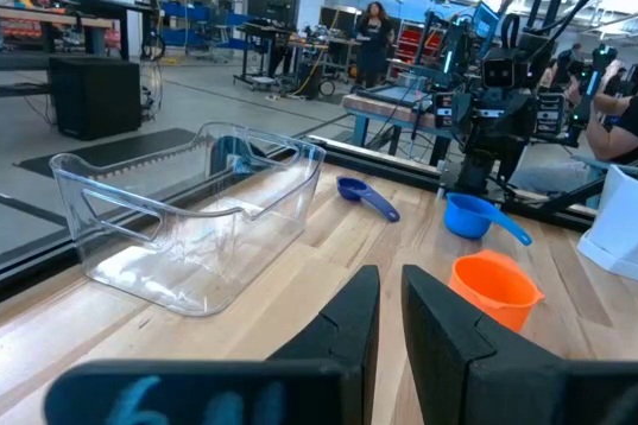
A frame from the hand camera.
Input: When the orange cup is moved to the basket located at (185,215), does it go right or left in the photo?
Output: left
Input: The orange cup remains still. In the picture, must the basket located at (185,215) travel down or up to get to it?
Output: down
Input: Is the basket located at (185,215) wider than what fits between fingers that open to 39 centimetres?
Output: no
